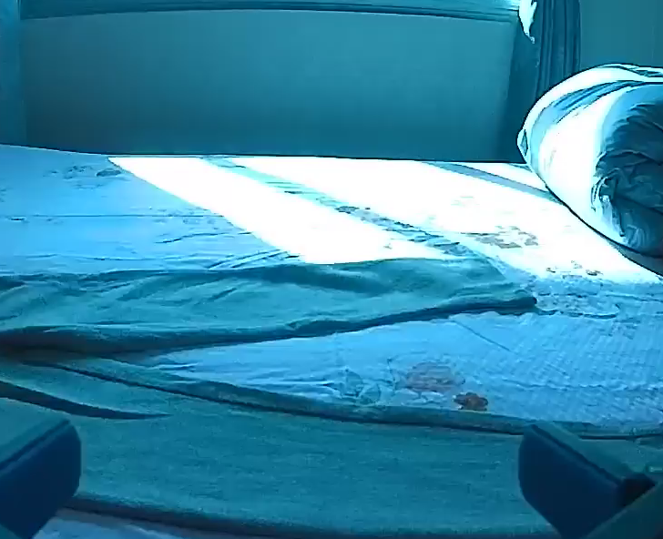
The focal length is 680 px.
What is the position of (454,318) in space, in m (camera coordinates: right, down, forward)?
(0.136, 0.054, 0.741)

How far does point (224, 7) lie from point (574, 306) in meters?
1.54

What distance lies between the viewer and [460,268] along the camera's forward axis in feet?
2.84

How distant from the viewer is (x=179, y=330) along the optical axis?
655mm

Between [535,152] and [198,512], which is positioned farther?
[535,152]

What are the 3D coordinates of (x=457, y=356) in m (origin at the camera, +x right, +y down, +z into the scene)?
(0.122, 0.084, 0.643)

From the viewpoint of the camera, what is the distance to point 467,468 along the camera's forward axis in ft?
1.58

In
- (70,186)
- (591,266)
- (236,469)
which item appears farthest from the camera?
(70,186)

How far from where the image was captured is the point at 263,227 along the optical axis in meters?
1.04

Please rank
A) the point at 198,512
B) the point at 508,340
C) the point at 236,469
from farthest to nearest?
the point at 508,340
the point at 236,469
the point at 198,512

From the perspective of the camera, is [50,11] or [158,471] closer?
[158,471]

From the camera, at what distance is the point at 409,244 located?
0.98m

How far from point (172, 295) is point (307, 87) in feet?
4.49

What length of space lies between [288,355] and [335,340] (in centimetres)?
5.7

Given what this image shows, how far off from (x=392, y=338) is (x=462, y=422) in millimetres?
165

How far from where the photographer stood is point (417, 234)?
1.02 m

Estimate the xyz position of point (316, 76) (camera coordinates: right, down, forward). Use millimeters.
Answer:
(-43, -582, 1987)

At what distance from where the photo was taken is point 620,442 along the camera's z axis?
1.660 feet

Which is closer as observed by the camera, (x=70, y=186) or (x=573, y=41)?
(x=70, y=186)

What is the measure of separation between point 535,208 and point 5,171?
112.3cm

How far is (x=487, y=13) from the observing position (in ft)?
6.56

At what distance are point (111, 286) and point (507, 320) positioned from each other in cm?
45.8

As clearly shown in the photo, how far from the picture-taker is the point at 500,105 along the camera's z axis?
6.747 ft
